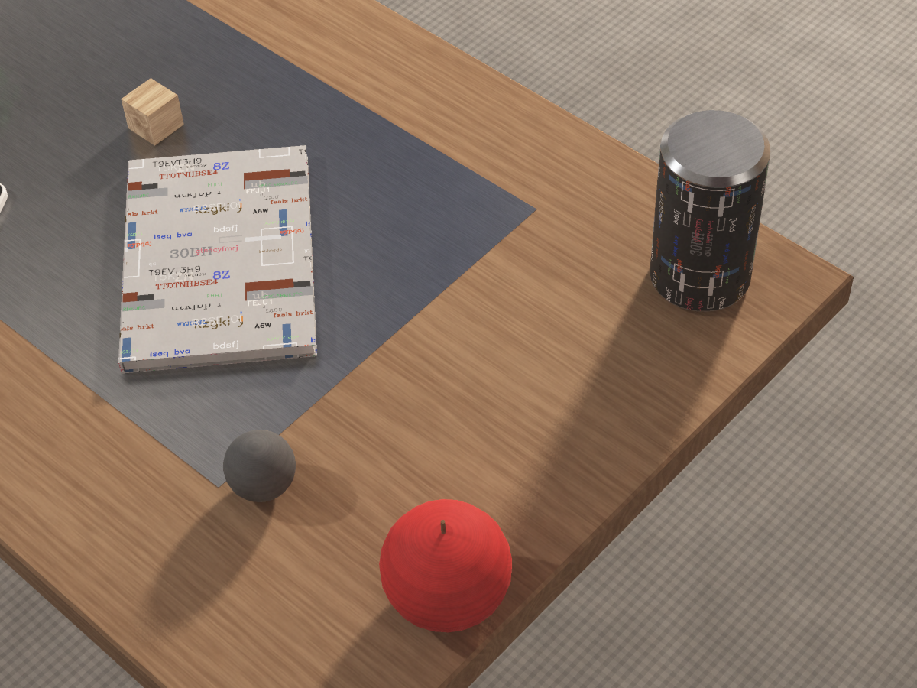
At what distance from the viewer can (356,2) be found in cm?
131.0

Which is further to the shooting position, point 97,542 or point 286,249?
point 286,249

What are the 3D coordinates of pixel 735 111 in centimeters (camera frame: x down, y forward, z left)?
(-31.7, 231.9, -37.8)

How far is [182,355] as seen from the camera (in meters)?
1.076

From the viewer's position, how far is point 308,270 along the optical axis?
1119mm

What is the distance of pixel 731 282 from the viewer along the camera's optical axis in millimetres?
1080

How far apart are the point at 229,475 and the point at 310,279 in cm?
17.3

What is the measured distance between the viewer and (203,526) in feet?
3.307

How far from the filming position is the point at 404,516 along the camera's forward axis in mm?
940

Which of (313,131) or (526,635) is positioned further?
(526,635)

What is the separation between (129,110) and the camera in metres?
1.208

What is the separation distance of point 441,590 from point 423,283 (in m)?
0.274

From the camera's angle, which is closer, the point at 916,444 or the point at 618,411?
the point at 618,411

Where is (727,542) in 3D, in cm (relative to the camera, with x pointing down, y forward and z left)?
(21.9, 188.1, -29.7)

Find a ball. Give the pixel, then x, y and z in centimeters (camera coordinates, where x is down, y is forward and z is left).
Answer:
(259, 465), at (7.1, 98.7, 11.5)

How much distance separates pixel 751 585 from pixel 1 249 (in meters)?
0.988

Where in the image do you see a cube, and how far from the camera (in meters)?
(152, 111), 1.196 meters

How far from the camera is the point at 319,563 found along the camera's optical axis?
0.989 meters

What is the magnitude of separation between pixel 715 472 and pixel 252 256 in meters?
0.942
